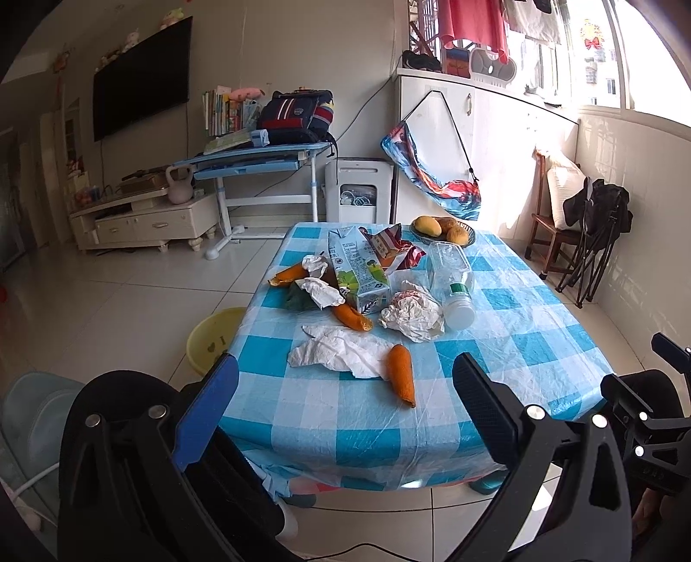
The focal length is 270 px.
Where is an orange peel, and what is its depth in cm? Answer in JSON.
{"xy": [400, 374], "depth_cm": 23.8}
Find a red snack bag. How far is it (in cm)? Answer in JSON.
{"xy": [391, 250], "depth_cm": 34.9}
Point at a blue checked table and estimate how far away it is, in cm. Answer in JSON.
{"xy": [496, 341], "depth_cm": 29.0}
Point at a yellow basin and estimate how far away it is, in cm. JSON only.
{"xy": [214, 340], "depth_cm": 61.8}
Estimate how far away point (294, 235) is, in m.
0.552
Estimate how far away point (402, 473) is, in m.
0.210
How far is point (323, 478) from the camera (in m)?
0.223
